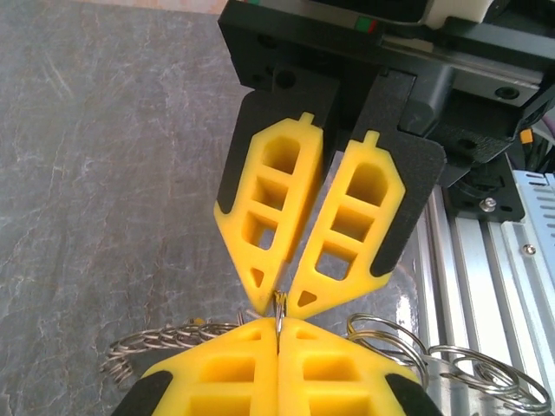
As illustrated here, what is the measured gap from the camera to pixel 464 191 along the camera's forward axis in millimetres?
328

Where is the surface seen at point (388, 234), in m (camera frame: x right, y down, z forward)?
(0.032, 0.007, 0.094)

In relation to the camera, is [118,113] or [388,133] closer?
[388,133]

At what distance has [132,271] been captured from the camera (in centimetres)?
28.5

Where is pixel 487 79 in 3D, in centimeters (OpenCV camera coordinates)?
(6.0, -3.7, 9.5)

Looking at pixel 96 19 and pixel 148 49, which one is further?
pixel 96 19

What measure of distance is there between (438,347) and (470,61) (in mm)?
211

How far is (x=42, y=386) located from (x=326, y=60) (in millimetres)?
276

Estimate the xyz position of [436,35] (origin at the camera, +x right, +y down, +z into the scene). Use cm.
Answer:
(4.7, -5.0, 9.7)

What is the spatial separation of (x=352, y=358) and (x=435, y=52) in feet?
0.283

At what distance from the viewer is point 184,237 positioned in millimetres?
305

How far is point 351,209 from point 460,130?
5.1 centimetres

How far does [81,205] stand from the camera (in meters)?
0.324

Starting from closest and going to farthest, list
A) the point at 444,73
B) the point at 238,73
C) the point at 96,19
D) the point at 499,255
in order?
the point at 444,73 < the point at 238,73 < the point at 499,255 < the point at 96,19

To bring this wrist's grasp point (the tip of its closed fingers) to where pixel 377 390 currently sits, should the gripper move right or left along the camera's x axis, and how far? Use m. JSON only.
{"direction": "right", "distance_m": 0.017}

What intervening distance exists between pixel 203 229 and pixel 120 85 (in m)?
0.257

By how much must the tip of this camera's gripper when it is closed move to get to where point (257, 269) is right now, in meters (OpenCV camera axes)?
(-0.006, -0.015, 0.015)

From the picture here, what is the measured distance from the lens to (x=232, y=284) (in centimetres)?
28.0

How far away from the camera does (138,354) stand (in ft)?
0.790

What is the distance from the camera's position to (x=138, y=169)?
1.156ft

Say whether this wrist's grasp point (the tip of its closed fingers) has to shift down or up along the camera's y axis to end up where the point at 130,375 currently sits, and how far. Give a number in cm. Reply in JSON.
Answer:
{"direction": "down", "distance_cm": 8.2}

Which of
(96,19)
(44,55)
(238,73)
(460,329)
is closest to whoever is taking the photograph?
(238,73)

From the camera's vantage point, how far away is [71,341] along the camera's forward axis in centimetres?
25.1

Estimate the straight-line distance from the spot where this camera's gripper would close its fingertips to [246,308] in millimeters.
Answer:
181

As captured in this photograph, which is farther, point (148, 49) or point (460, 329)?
point (148, 49)

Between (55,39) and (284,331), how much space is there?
603 mm

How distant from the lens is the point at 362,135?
0.307 ft
